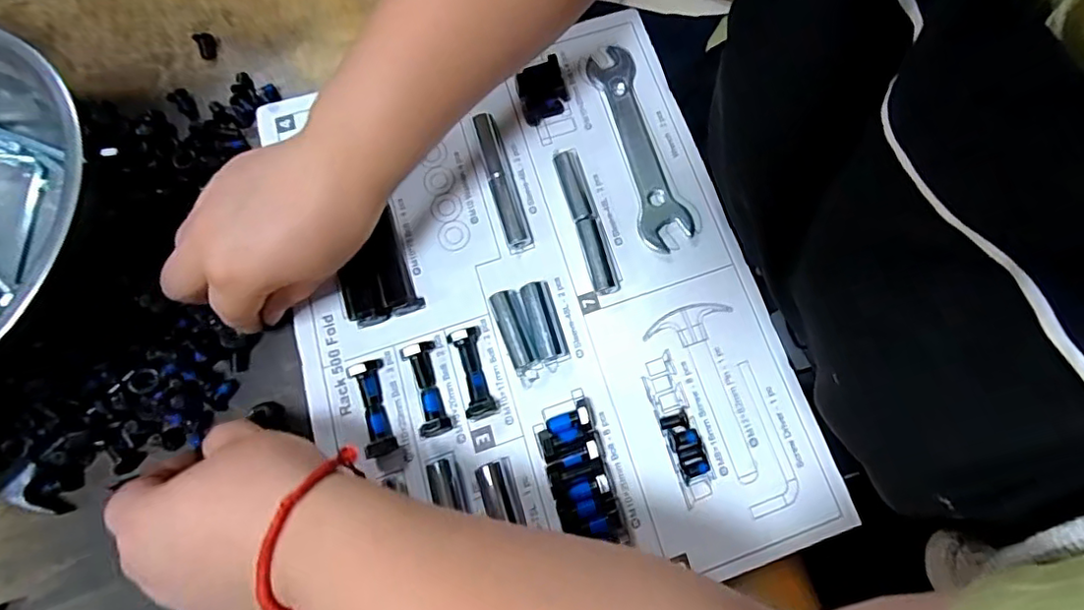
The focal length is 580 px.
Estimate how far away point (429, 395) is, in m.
0.328
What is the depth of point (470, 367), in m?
0.333
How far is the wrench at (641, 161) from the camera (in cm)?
39.5
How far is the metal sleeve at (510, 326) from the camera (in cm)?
35.0
